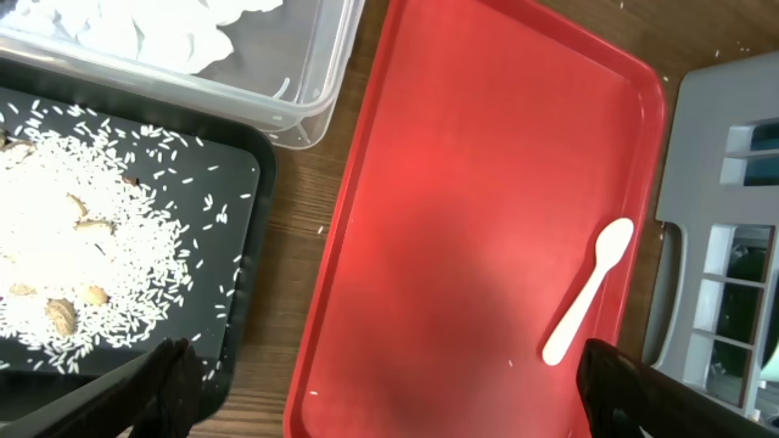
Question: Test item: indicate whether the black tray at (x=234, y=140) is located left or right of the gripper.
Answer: left

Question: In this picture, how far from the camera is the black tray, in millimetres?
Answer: ~264 mm

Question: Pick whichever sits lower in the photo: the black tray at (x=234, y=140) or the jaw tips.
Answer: the jaw tips

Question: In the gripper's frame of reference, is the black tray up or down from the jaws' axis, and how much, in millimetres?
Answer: 4 mm up

